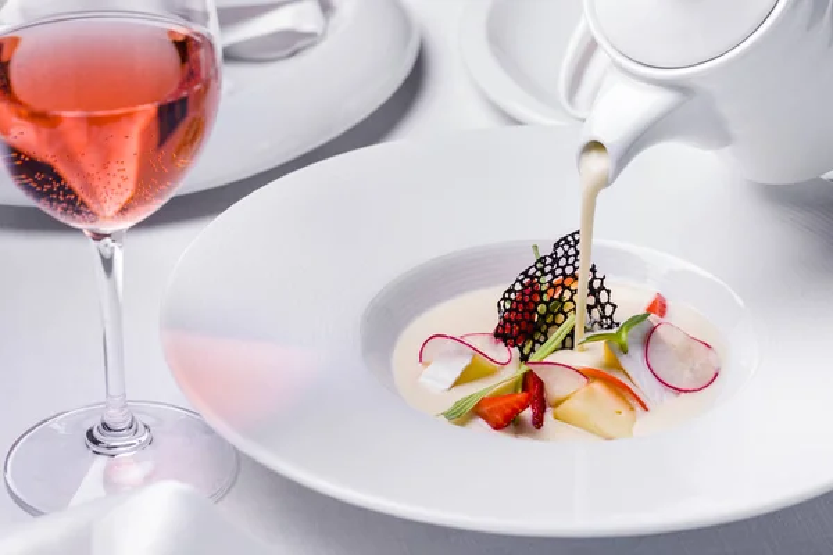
**Question:** In this image, is the black tuile garnish narrower than 0.096 m?
[A] No
[B] Yes
**Answer:** B

**Question:** What would a ruler say the glass base is, lengthwise?
[A] 0.07 m
[B] 0.03 m
[C] 0.05 m
[D] 0.11 m
**Answer:** A

**Question:** Can you estimate how long the radish slice at (465, 348) is?
[A] 0.03 m
[B] 0.14 m
[C] 0.07 m
[D] 0.31 m
**Answer:** A

**Question:** Estimate how far from the lens the sliced strawberry at (503, 408) is.
[A] 0.66 m
[B] 0.18 m
[C] 0.34 m
**Answer:** A

